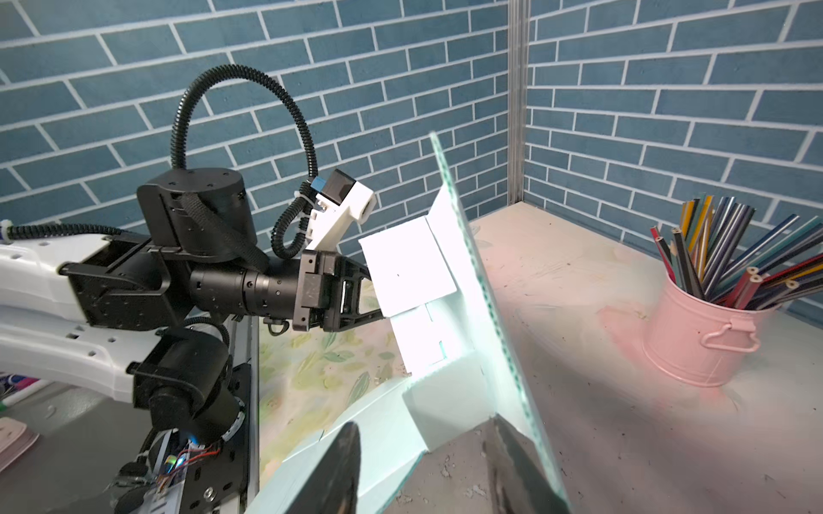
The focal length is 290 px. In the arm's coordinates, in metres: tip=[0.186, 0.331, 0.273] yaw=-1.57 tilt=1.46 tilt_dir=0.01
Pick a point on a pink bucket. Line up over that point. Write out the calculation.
Pink bucket: pixel (701, 336)
Spot straight below the gripper: below the image
Error right in the image ≈ 0.288 m
Error up in the image ≈ 0.173 m
Image right, in the arm's axes = (cos(yaw), sin(yaw)) = (cos(-1.57), sin(-1.57)) = (0.001, -1.000)
Image up, in the arm's axes = (-sin(yaw), cos(yaw)) = (1.000, 0.001)
Move = error right · image right + error up · image up = 0.288 · (0.001, -1.000) + 0.173 · (1.000, 0.001) = (0.173, -0.288) m
Target = tip + move = (0.186, 0.331) + (0.173, -0.288) = (0.359, 0.043) m
Length of the move = √(0.173² + (-0.288)²) = 0.336 m
Lined up already (within 0.02 m)? 0.336 ≥ 0.02, so no
